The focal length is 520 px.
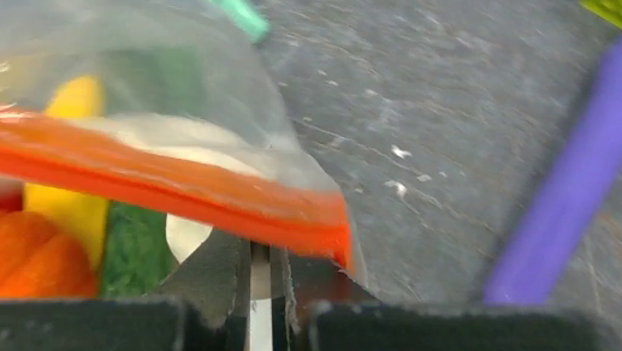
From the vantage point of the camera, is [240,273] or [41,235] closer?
[240,273]

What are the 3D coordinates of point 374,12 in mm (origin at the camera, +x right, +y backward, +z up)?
(46, -377, 119)

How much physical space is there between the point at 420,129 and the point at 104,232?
0.21 metres

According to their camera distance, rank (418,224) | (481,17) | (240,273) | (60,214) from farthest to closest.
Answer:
(481,17) > (418,224) > (60,214) > (240,273)

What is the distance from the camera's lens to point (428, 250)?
32.6cm

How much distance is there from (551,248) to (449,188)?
0.07 m

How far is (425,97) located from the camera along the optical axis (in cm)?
35.9

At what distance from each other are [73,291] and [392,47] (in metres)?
0.26

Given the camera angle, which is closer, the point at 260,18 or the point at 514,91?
the point at 260,18

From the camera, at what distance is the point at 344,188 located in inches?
13.09

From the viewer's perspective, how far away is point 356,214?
328 millimetres

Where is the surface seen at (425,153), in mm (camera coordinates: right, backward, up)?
(74, -346, 15)

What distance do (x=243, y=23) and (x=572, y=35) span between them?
23.9cm

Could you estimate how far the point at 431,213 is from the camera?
1.093 ft

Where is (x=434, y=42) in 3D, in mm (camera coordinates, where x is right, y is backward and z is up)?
(88, -374, 95)

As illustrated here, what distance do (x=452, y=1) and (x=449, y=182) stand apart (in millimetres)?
142

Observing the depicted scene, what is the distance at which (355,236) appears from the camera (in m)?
0.32

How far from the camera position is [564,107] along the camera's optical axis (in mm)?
367

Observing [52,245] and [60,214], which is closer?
[52,245]

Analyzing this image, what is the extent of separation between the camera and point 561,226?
0.31 meters

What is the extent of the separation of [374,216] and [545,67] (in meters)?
0.17

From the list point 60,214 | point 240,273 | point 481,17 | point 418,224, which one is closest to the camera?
point 240,273

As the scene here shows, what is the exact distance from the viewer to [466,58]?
1.221ft
